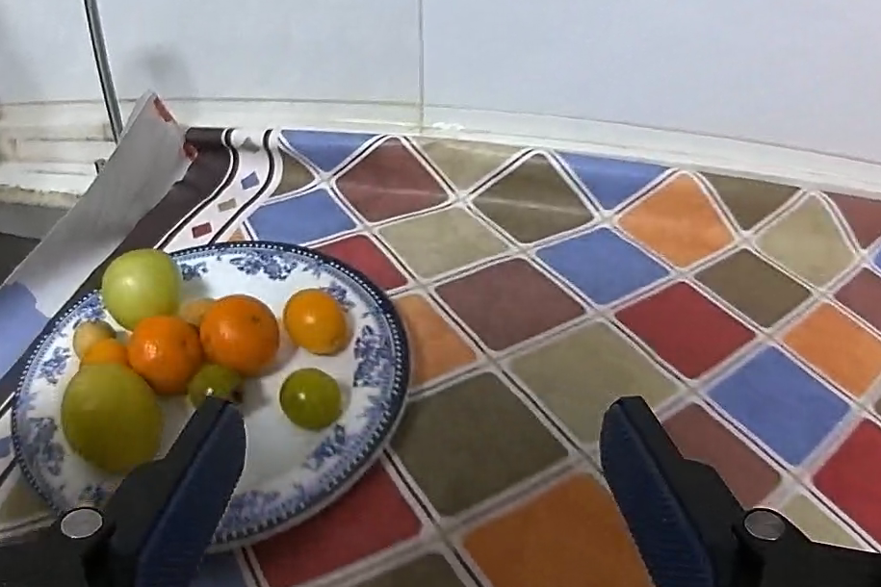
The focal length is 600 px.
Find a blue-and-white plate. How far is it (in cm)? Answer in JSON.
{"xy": [294, 471], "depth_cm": 24.3}
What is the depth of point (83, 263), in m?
0.39
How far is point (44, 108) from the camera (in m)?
0.53
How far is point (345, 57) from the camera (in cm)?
44.9
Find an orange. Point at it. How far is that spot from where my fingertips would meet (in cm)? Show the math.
Where the fingertips would meet: pixel (427, 404), depth ~ 12.9 cm
Orange: pixel (240, 332), depth ~ 28.6 cm
Forward = object depth - fingertip depth = 28.6 - 12.9 = 15.7 cm
Right of the fingertips ~ -9.2 cm
Down from the fingertips ~ 0.9 cm
Straight-line distance = sqrt(forward**2 + right**2 + down**2) = sqrt(15.7**2 + (-9.2)**2 + 0.9**2) = 18.2 cm
